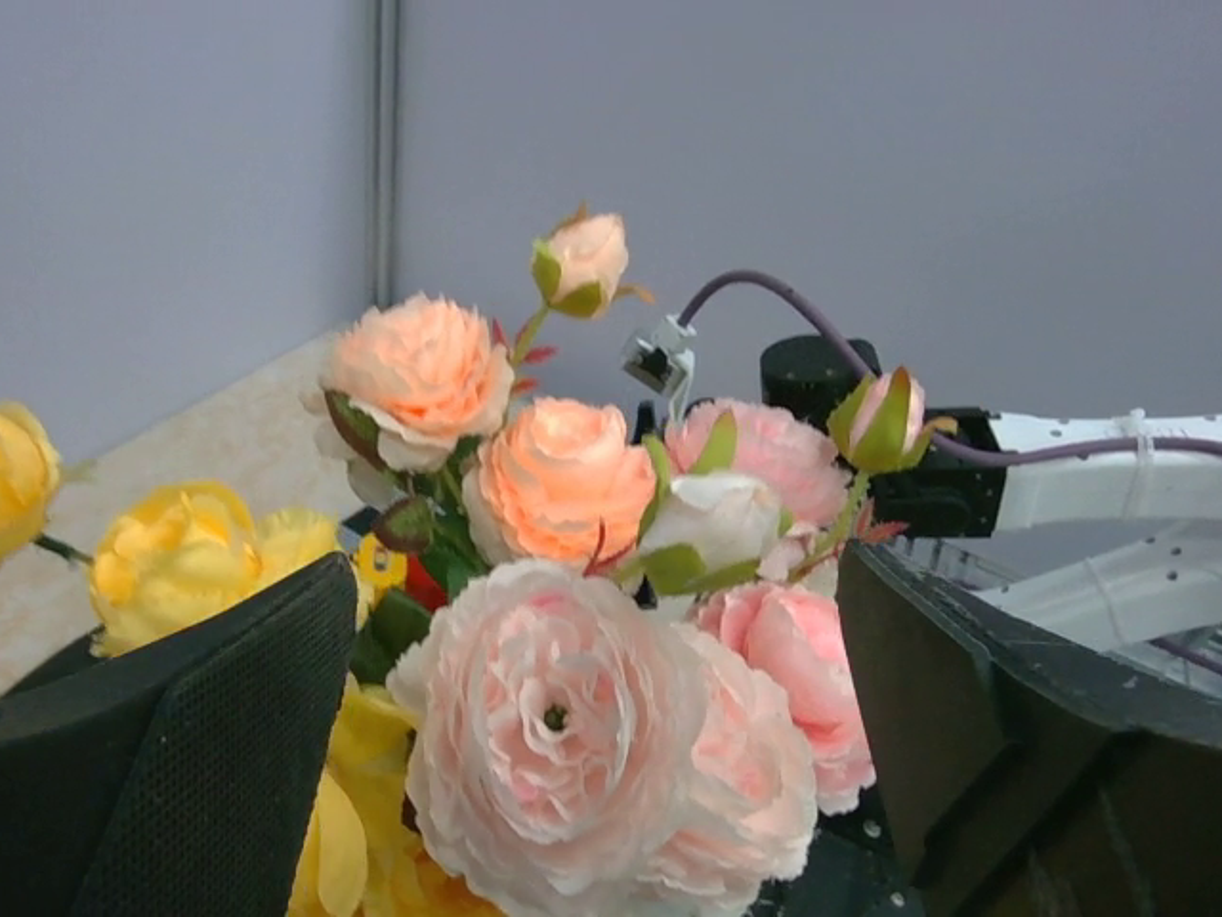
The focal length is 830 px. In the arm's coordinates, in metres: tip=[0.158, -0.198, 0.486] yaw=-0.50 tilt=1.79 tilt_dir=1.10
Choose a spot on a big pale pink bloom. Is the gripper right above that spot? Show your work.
Big pale pink bloom: pixel (587, 746)
Where the gripper would land: (581, 689)
Error right in the image ≈ 0.002 m
Error up in the image ≈ -0.010 m
Image right, in the arm's axes = (cos(yaw), sin(yaw)) = (cos(-0.50), sin(-0.50)) = (0.878, -0.479)
Image up, in the arm's axes = (-sin(yaw), cos(yaw)) = (0.479, 0.878)
Move = error right × image right + error up × image up = 0.002 × (0.878, -0.479) + (-0.010) × (0.479, 0.878) = (-0.003, -0.010) m
Target = tip + move = (0.158, -0.198) + (-0.003, -0.010) = (0.155, -0.208) m
Distance to move = √((-0.003)² + (-0.010)²) = 0.010 m
Lined up (within 0.02 m)? 0.010 < 0.02, so yes
